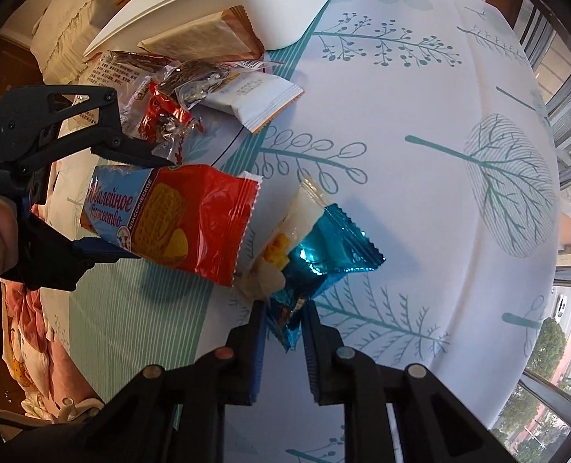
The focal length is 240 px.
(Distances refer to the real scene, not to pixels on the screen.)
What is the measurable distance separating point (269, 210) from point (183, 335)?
0.358 ft

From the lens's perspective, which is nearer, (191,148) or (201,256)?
(201,256)

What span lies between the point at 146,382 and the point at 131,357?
163 millimetres

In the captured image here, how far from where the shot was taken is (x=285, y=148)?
0.145 meters

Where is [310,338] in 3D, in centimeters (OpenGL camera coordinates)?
(1.0, -4.3, -8.8)

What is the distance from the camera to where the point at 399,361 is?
0.108 m

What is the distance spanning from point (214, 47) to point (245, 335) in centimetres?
20.4

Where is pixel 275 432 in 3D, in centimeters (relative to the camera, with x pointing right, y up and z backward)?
(-0.7, -13.9, -12.1)

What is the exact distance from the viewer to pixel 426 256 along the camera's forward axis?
0.113 m

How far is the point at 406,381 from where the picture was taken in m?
0.059

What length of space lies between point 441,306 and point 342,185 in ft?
0.295

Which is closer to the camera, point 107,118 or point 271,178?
point 107,118

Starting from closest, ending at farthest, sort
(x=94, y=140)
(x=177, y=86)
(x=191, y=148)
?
(x=94, y=140), (x=177, y=86), (x=191, y=148)

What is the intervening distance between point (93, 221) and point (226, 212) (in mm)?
119

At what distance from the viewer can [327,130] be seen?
0.139 metres

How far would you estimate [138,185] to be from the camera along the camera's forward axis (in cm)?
12.2

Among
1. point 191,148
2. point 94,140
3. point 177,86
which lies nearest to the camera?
point 94,140

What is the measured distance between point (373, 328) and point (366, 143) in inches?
4.19

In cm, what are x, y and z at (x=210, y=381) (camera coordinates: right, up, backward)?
(-2.3, -4.5, -5.9)

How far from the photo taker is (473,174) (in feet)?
0.355

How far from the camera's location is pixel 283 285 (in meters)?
0.113

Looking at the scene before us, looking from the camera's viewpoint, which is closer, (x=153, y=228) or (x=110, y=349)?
(x=153, y=228)

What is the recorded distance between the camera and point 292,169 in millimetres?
142
